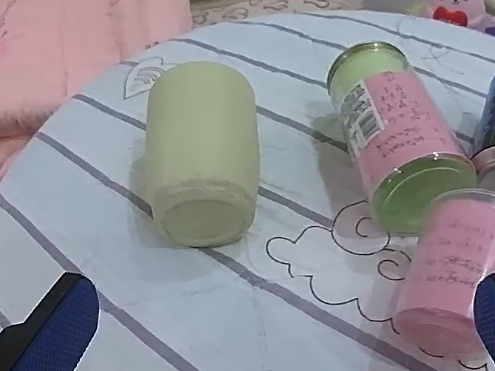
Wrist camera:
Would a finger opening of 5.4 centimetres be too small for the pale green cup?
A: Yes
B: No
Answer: A
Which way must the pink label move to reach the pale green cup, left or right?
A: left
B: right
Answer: A
